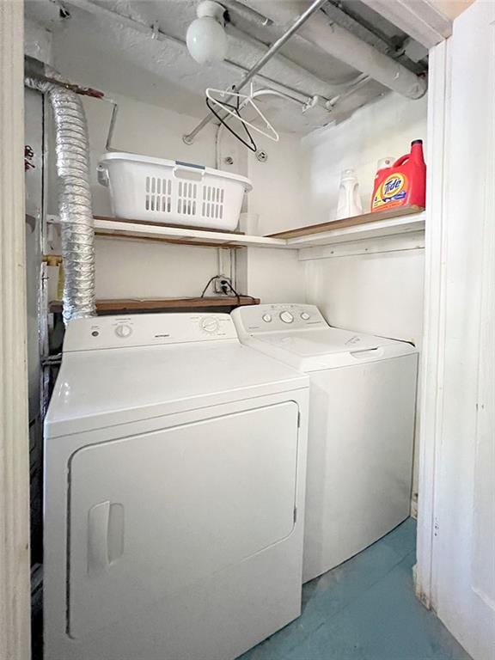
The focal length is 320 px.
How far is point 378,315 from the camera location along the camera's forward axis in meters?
1.88

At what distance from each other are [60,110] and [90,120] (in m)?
0.56

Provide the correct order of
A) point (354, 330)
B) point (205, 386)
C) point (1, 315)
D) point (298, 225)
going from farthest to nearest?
point (298, 225)
point (354, 330)
point (205, 386)
point (1, 315)

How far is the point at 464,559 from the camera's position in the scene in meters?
1.09

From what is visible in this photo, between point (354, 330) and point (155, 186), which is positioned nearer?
point (155, 186)

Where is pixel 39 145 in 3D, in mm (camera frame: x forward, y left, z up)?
(1374, 907, 802)

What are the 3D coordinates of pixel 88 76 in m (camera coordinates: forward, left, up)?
(1.68, 0.85, 1.35)

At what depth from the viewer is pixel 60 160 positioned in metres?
1.33

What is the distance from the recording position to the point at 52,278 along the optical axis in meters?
1.68

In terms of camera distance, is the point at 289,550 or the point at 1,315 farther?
the point at 289,550

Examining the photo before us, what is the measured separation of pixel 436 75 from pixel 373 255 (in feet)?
2.92

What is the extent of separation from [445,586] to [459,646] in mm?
173

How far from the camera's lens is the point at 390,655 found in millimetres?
1093

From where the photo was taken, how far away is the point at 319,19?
122 centimetres

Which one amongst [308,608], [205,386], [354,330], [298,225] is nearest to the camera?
[205,386]

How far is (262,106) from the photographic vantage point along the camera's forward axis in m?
1.93

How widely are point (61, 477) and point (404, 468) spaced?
1.61 meters

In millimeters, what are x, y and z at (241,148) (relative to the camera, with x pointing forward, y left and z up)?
(2229, 45, 1283)

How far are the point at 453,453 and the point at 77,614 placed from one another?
1.25m

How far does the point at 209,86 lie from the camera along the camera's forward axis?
5.81 ft

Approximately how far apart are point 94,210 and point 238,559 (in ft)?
6.20

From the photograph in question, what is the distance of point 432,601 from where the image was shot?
123 cm
